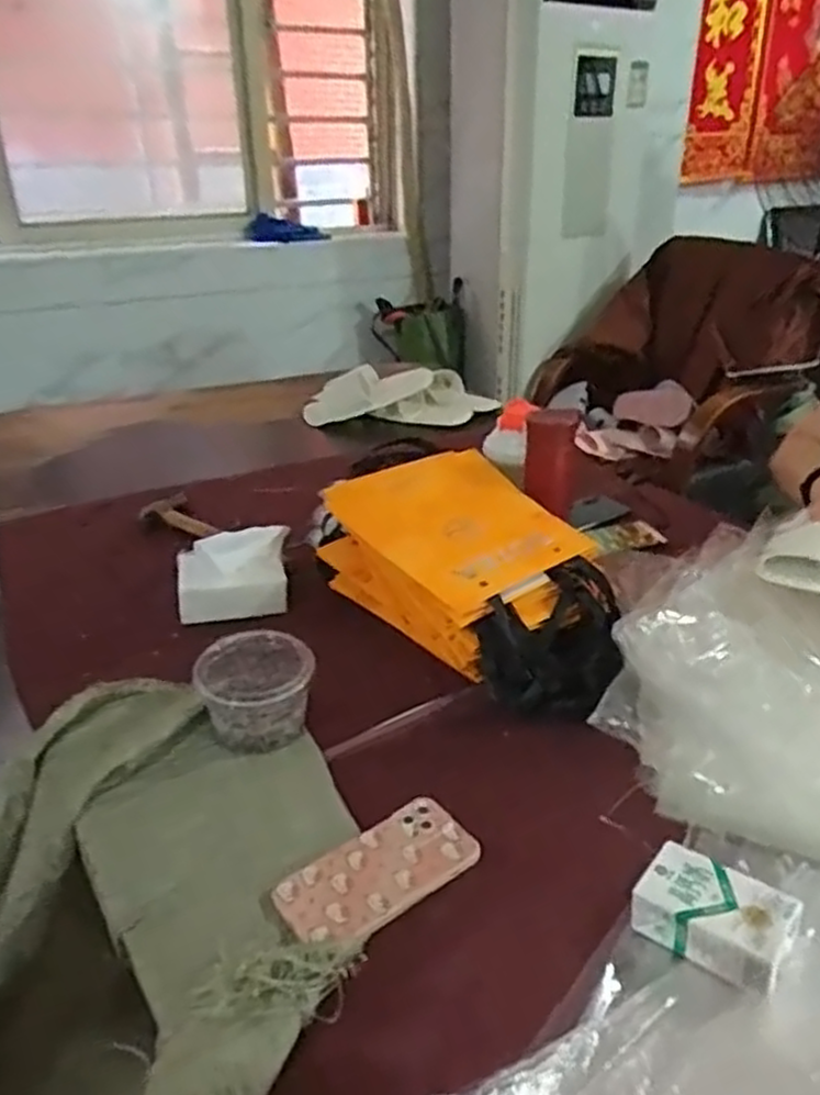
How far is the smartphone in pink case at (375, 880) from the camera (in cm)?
66.6
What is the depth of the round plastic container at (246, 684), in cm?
81.4
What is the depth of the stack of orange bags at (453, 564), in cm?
100.7
